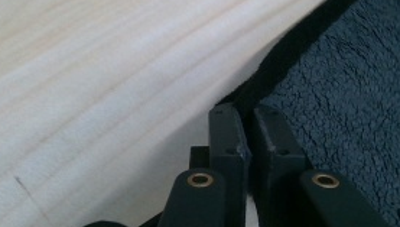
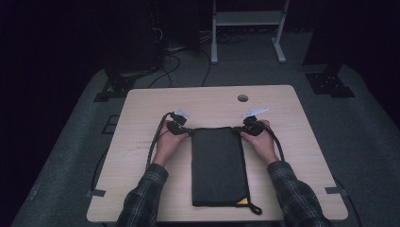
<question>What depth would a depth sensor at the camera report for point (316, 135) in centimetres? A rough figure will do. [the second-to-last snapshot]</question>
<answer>Roughly 10 centimeters.</answer>
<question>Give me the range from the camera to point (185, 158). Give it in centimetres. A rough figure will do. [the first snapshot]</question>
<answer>Roughly 11 centimeters.</answer>
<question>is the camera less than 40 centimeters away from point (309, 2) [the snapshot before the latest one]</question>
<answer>Yes.</answer>
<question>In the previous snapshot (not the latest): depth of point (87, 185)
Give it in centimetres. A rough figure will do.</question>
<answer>Roughly 11 centimeters.</answer>
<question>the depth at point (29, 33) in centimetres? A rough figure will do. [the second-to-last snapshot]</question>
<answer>Roughly 13 centimeters.</answer>
